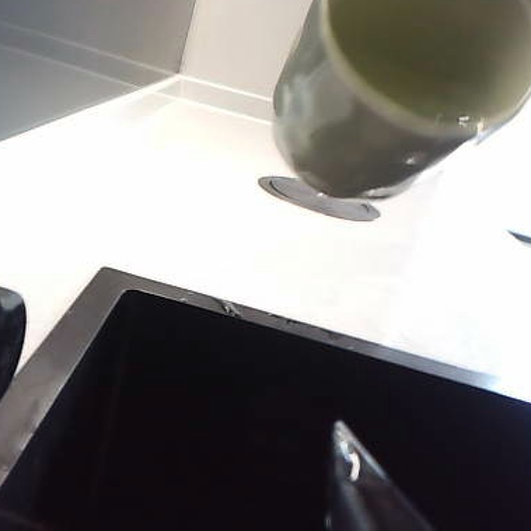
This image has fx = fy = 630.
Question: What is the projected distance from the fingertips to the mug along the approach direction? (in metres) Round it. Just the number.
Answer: 0.23

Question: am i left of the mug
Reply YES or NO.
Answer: YES

